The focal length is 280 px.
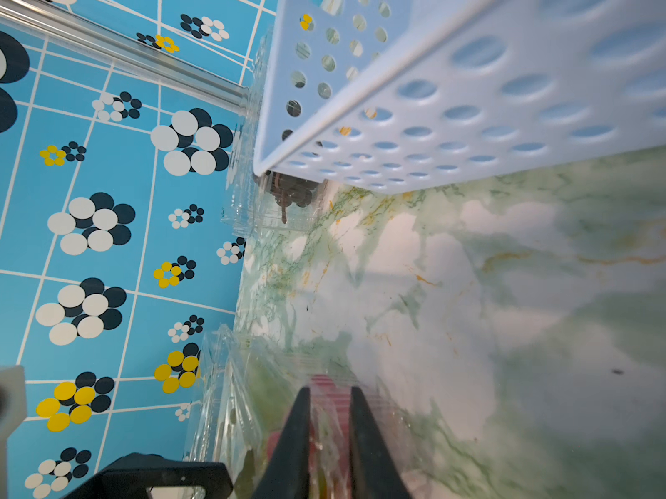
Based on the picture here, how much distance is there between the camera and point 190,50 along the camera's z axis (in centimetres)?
48.2

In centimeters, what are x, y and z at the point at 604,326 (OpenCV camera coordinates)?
(7.9, 2.1, 8.5)

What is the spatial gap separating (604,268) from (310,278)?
198 mm

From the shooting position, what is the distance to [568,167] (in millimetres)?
98

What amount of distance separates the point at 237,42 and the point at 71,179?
36.0 centimetres

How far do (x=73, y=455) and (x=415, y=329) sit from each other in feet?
2.163

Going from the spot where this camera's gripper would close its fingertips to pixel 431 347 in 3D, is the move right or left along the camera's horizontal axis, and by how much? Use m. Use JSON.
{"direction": "right", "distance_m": 0.050}

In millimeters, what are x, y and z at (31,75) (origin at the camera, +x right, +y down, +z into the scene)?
(-491, -264, 427)

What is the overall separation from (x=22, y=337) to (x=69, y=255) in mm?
137

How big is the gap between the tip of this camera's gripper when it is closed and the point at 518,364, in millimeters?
70

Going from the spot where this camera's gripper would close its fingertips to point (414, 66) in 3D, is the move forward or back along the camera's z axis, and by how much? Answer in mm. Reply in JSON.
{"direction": "back", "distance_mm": 42}

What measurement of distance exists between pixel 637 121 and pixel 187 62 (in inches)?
25.25

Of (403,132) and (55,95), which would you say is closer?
(403,132)

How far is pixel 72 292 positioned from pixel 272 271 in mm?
391

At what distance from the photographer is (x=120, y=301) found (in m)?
0.495

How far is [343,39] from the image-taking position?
0.159m

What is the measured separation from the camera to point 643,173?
0.082 metres

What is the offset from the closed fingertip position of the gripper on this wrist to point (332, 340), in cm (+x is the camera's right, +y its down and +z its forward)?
(0.3, 1.4, 11.2)

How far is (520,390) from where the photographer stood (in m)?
0.101

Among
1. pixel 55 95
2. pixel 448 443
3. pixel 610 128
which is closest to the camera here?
pixel 610 128

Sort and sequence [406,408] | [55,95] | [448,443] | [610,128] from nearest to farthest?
1. [610,128]
2. [448,443]
3. [406,408]
4. [55,95]

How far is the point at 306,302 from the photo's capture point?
0.254 meters

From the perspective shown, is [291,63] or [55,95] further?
[55,95]

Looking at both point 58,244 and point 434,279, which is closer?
point 434,279

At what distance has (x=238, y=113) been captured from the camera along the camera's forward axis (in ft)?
1.938

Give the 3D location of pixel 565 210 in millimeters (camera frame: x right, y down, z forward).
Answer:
(78, -12, 97)

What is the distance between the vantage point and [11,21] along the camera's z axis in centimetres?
41.3
